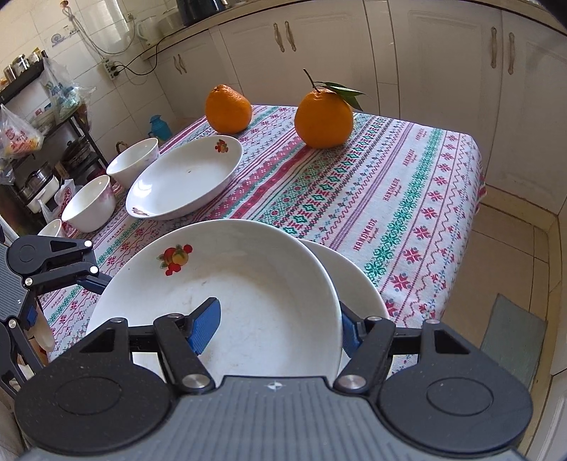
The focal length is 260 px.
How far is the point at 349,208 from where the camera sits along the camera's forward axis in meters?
0.266

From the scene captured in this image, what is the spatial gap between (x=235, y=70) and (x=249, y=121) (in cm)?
100.4

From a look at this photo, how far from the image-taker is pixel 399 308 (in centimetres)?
18.1

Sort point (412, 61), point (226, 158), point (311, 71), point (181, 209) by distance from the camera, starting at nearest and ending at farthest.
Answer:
point (181, 209), point (226, 158), point (412, 61), point (311, 71)

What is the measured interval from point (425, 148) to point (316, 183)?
16.4 centimetres

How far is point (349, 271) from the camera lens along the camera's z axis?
0.531 feet

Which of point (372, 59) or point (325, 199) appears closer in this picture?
point (325, 199)

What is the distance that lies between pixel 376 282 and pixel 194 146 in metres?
0.345

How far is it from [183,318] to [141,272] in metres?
0.101

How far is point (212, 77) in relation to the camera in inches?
51.76

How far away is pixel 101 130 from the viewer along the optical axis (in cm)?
143.3

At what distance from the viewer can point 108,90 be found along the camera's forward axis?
1.346 metres

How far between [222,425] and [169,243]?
166 millimetres

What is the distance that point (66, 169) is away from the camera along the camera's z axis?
47.27 inches

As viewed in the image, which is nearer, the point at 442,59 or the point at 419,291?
the point at 419,291

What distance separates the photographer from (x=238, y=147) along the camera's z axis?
0.349 meters

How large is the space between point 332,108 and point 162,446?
339mm

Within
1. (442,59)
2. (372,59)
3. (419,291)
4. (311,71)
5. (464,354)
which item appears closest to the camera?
(464,354)

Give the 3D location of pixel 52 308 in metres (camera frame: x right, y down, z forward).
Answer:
(-0.346, 0.112, 0.269)

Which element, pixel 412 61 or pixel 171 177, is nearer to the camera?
pixel 171 177

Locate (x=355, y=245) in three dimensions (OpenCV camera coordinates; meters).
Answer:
(0.065, 0.013, 0.232)

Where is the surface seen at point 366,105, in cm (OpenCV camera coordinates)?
(33.6, -50.7, 94.8)

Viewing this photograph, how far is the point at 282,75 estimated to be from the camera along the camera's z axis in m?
1.070
